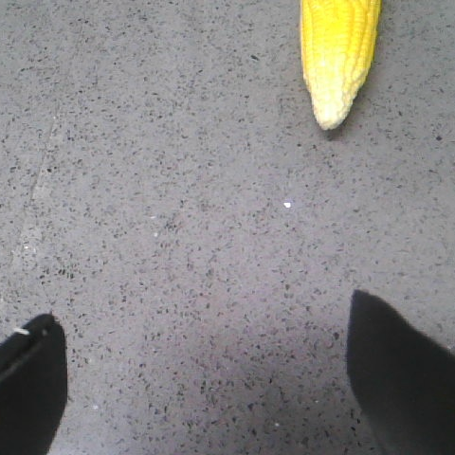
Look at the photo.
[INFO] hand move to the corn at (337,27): right by 7.5 cm, up by 7.8 cm and forward by 19.8 cm
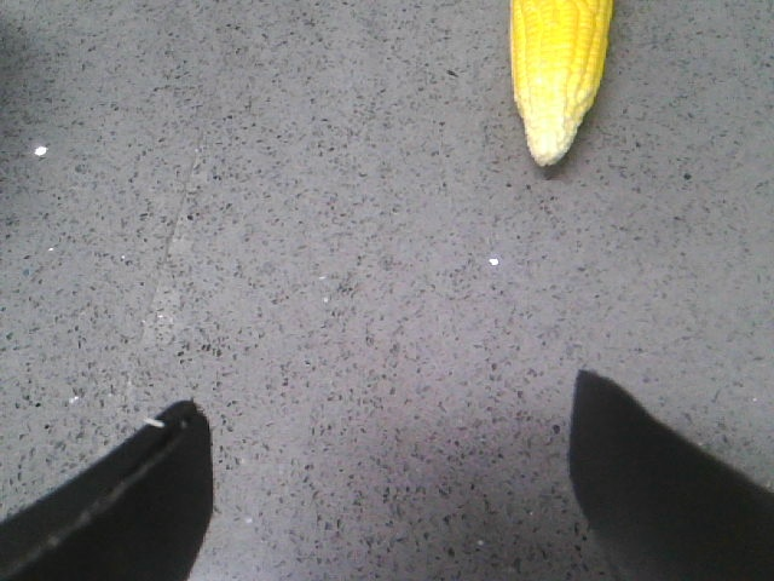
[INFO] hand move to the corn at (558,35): right by 7.5 cm, up by 7.8 cm and forward by 19.8 cm
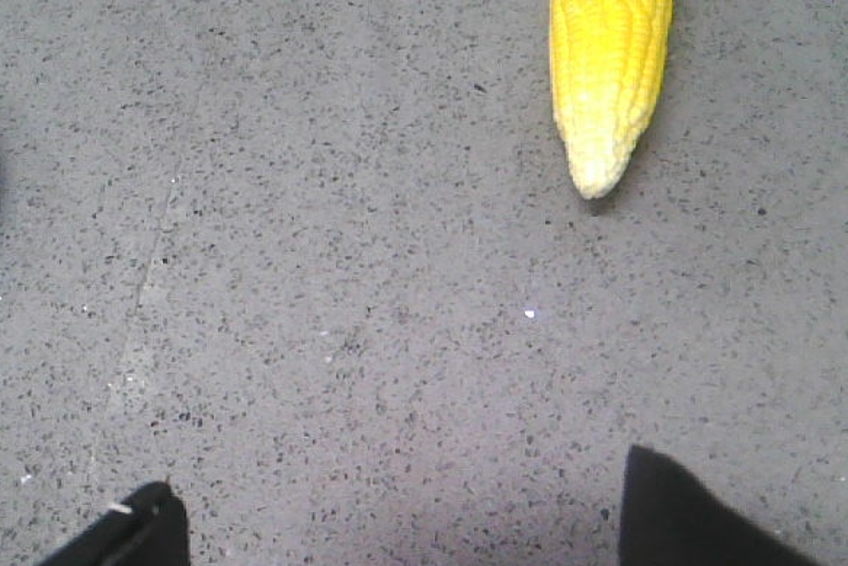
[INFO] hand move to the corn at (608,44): right by 7.6 cm, up by 7.7 cm and forward by 19.8 cm
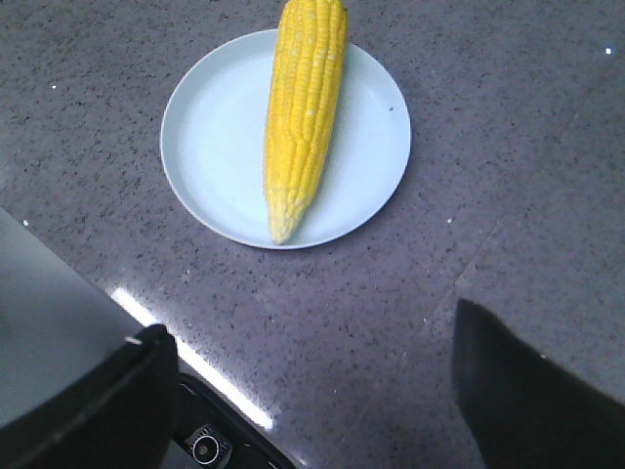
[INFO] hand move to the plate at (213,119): left by 8.2 cm, up by 1.3 cm and forward by 29.0 cm
